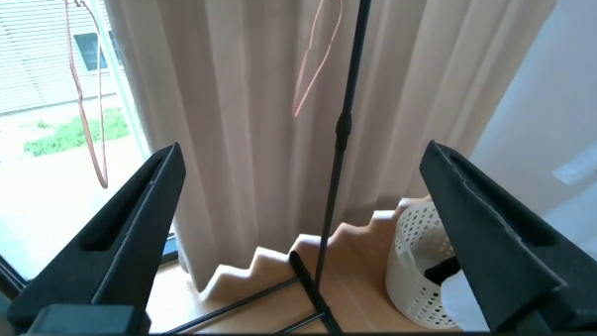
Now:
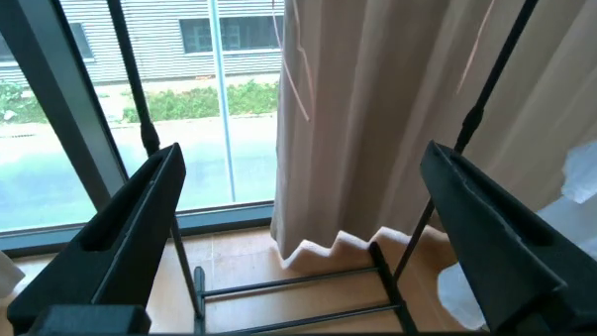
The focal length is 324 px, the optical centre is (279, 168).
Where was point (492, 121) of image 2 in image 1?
[377, 114]
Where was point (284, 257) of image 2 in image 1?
[199, 289]
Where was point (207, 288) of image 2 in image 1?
out of view
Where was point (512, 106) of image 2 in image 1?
[391, 98]
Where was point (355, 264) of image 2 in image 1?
[277, 279]
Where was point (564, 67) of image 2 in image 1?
[428, 55]
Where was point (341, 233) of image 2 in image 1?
[259, 249]
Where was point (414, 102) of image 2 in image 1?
[293, 109]
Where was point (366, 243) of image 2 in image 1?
[286, 254]
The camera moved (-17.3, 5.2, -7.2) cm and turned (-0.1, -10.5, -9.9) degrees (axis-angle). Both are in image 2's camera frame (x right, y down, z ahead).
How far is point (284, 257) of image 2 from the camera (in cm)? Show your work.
In image 1: (199, 289)
Lens distortion: small
Corrected for the turn = (199, 289) rotated by (0.1, 10.5, 9.9) degrees = (241, 274)
Disparity in x = 241 − 284 = -43 px
Pixels from centre = 241 − 279 = -38 px
Depth = (focal length × move right − pixels from centre × move ahead) ÷ disparity = (324 × (-17.3) − (-38) × (-7.2)) ÷ (-43) = (-5605.2 − 273.6) ÷ (-43) = -5878.8 ÷ (-43) = 136.7 cm
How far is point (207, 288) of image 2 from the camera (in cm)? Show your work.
In image 1: out of view, so can't triangulate
Estimated depth ≈ 128.2 cm
